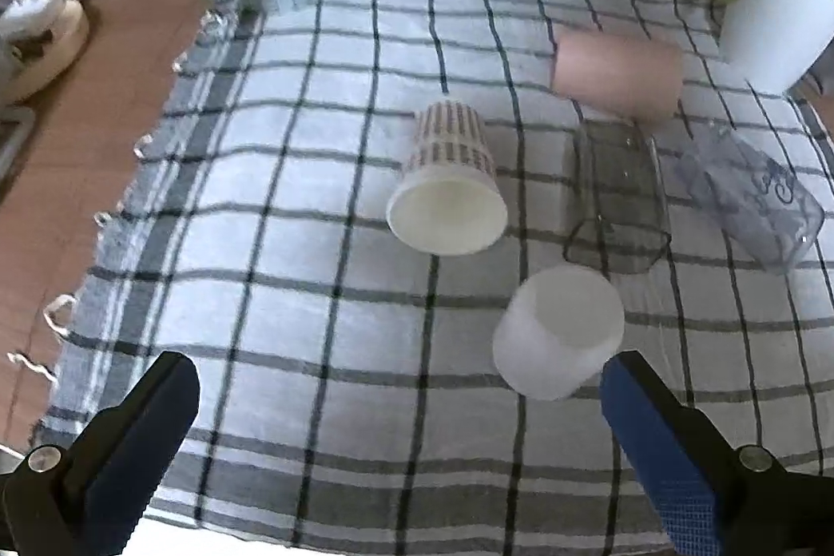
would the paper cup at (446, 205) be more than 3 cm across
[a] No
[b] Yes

[b]

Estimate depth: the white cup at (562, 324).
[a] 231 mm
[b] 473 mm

[a]

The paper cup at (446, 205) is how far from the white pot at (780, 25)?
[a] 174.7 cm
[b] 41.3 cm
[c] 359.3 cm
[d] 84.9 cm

[b]

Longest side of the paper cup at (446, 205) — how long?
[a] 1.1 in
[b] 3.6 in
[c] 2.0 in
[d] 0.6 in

[b]

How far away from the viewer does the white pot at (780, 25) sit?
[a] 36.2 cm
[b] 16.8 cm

[a]

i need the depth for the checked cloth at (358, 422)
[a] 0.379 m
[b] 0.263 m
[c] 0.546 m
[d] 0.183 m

[b]

